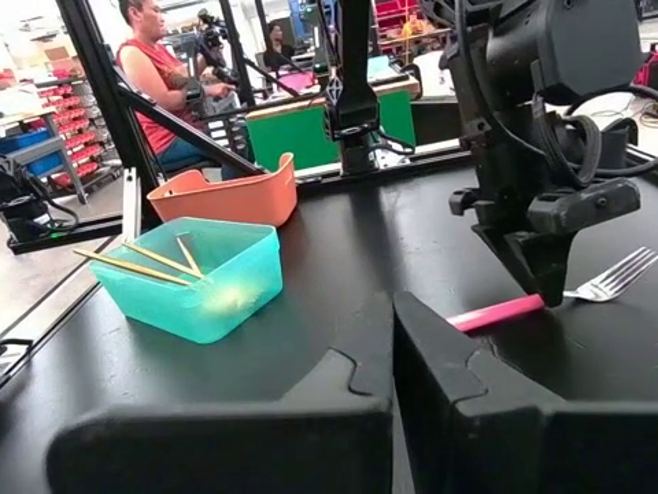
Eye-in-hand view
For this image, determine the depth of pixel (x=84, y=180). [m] It's 4.301 m away.
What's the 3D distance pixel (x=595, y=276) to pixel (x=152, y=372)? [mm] approx 396 mm
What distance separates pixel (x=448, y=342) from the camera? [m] Roughly 0.078 m from the viewpoint.
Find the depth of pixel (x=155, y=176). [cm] Around 75.5 cm.
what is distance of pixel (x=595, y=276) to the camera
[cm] About 37.8 cm from the camera.
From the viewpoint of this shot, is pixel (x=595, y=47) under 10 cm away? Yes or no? No.
